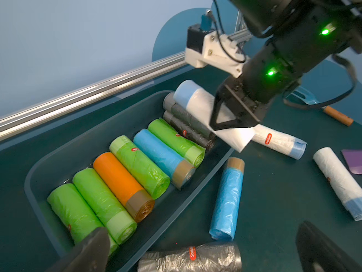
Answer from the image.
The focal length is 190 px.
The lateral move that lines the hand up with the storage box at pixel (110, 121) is 19.3cm to the left.
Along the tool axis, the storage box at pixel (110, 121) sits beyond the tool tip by 29.7cm.
